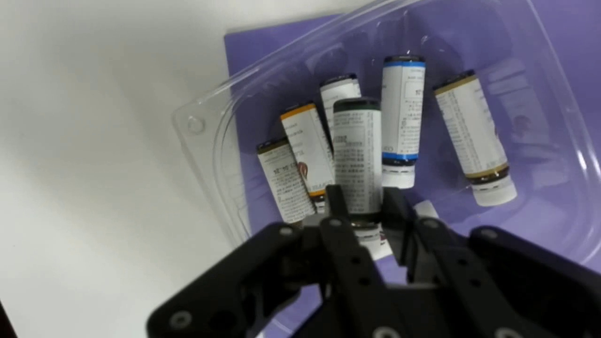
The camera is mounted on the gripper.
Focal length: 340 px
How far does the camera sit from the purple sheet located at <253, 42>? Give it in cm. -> About 23.8 cm from the camera.
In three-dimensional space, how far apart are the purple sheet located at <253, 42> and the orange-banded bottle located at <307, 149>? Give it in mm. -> About 87 mm apart.
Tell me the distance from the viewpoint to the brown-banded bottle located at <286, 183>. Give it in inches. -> About 8.8 in from the camera.
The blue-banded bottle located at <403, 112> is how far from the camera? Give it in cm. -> Roughly 20.0 cm from the viewpoint.
